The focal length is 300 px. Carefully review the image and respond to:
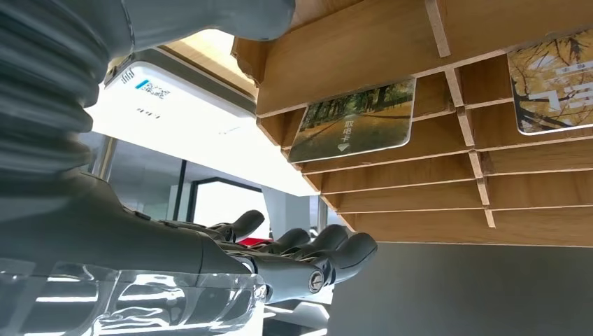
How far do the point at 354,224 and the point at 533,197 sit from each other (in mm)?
115

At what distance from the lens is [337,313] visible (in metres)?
0.309

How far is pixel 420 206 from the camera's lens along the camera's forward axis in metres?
0.184

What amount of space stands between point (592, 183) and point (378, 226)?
0.120 m

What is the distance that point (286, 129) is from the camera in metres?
0.180

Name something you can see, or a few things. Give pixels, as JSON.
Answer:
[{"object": "reader", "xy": [189, 115]}]

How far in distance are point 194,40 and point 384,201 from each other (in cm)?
18.9

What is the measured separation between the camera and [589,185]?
14.5 centimetres

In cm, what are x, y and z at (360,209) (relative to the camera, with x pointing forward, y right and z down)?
(20.9, 4.5, 2.6)

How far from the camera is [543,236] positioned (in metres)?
0.167

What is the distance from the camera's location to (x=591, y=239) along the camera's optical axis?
0.156 metres

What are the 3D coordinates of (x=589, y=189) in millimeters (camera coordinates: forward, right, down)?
(144, 142, 8)

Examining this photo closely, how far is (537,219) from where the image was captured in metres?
0.171

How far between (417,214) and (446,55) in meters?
0.130

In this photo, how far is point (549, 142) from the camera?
0.121 meters

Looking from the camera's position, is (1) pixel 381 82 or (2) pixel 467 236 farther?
(2) pixel 467 236
